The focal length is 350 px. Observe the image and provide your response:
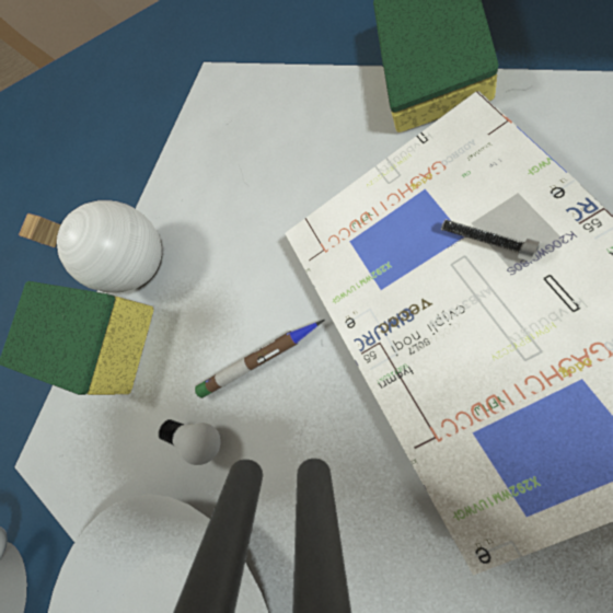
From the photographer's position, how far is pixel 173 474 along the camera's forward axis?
23.2cm

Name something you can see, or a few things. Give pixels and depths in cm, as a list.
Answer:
- sponge (77, 338): 24.0 cm
- book (480, 327): 15.9 cm
- bulb (192, 440): 20.4 cm
- bolt (494, 239): 15.8 cm
- ball (108, 246): 22.7 cm
- block (39, 230): 33.5 cm

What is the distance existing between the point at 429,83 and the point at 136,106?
295mm

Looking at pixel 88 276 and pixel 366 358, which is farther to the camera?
pixel 88 276

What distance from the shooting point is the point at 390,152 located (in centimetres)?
21.9

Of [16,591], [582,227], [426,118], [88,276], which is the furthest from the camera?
[16,591]

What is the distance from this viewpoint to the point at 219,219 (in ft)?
0.872

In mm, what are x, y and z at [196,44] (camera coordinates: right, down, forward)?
(-104, -249, 330)

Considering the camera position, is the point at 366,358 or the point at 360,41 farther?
the point at 360,41

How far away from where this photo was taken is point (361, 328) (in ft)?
0.594

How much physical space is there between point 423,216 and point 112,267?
0.651 ft

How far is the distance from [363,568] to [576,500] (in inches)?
4.02

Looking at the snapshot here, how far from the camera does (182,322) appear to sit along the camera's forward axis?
0.847 ft

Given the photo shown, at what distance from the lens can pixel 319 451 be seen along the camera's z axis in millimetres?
196

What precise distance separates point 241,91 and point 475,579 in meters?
0.352

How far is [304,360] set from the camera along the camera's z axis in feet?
0.693

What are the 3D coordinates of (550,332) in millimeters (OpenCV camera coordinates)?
(103, 11, 147)

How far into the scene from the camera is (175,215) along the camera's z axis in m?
0.287
